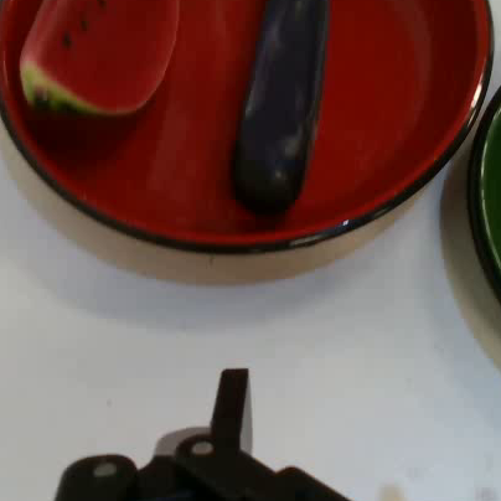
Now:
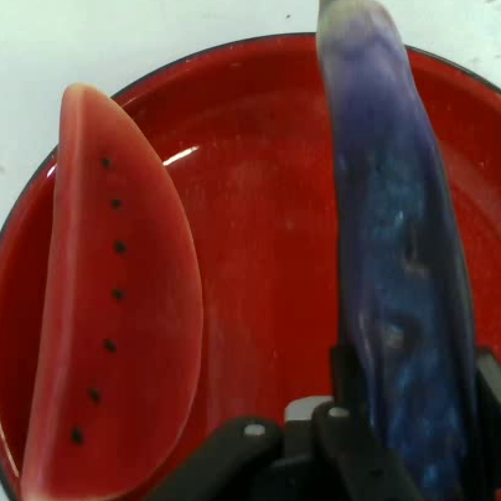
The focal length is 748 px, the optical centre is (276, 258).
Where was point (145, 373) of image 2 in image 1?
[124, 41]
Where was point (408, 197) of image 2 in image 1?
out of view
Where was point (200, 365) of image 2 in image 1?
[165, 71]
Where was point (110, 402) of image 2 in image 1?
[95, 38]
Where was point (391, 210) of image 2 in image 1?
out of view
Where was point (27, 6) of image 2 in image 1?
out of view
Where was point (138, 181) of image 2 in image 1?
out of view
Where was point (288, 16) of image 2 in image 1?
out of view
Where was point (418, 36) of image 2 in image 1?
out of view
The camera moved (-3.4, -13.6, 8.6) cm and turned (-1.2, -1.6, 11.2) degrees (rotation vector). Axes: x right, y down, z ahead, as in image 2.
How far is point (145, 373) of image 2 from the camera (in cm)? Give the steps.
Same point in image 1: (124, 41)
Lens distortion: small
Corrected for the turn = (124, 41) rotated by (1.2, 1.6, -11.2) degrees = (104, 57)
Shift in y = 57 − 373 = -316 px
Pixels from centre = 57 − 258 = -201 px
Depth = (focal length × move down − pixels from centre × move ahead) ÷ shift = (748 × (-13.6) − (-201) × 8.6) ÷ (-316) = (-10172.8 − (-1728.6)) ÷ (-316) = -8444.2 ÷ (-316) = 26.7 cm
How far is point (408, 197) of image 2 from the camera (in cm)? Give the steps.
Same point in image 1: out of view, so can't triangulate
Estimated depth ≈ 16.8 cm
